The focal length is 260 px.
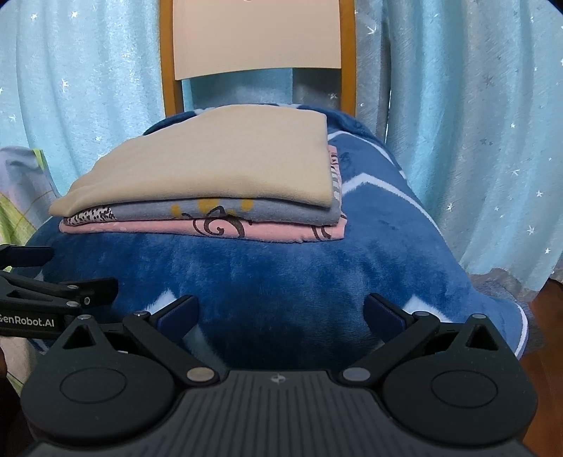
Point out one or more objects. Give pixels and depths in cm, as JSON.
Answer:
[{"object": "beige garment", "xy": [225, 162], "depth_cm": 17.6}]

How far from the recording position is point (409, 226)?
7.36 inches

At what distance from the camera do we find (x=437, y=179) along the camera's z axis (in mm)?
437

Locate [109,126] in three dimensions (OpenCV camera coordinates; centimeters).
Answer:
(-35.8, -23.5, 45.6)

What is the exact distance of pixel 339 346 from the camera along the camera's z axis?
5.04 inches

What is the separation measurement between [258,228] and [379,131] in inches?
16.27

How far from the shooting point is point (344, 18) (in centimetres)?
33.4

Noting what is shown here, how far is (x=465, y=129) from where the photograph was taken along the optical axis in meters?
0.332

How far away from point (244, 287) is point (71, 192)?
0.202 meters

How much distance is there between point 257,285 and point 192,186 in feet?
0.245

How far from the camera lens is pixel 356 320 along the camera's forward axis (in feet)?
0.443

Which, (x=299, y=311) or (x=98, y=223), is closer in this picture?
(x=299, y=311)

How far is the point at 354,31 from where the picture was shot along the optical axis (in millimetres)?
345

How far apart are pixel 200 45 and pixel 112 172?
0.343 meters

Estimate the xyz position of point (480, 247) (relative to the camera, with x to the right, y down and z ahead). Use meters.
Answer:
(0.476, 0.022, 0.517)

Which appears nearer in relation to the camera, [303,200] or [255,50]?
[303,200]

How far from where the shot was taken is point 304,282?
0.501 feet

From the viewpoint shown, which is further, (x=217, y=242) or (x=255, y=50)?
(x=255, y=50)
